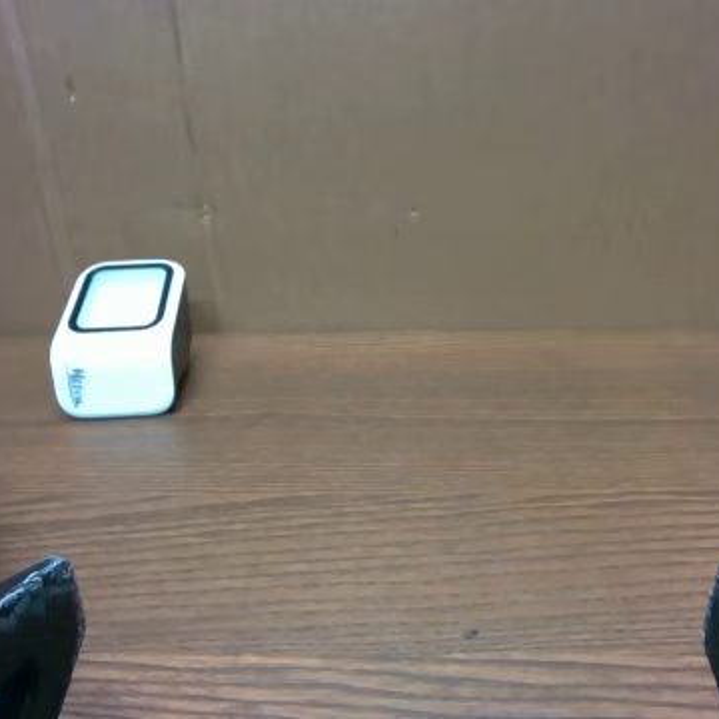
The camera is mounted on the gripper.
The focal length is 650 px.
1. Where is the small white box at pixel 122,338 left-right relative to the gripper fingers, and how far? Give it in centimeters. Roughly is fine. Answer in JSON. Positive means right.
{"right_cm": -20}
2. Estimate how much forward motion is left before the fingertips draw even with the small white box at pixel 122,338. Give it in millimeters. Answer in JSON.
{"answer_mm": 373}
